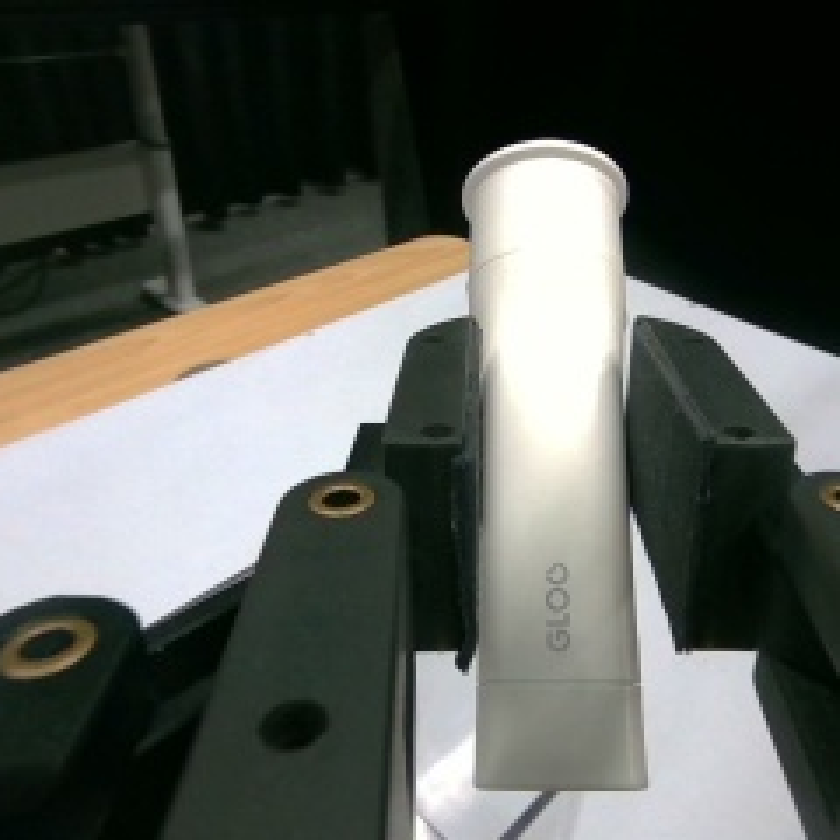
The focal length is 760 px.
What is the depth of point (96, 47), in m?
1.807
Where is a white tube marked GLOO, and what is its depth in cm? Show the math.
Location: (551, 404)
Edge pixels: (546, 141), (562, 788)
Span in pixels = √((562 − 546)² + (788 − 141)²) = 647 px
True span ≈ 8.4 cm
Distance = focal length × true span ÷ span in pixels = 760 × 8.4 ÷ 647 = 9.9 cm
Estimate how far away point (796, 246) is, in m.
0.788
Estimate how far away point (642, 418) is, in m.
0.101
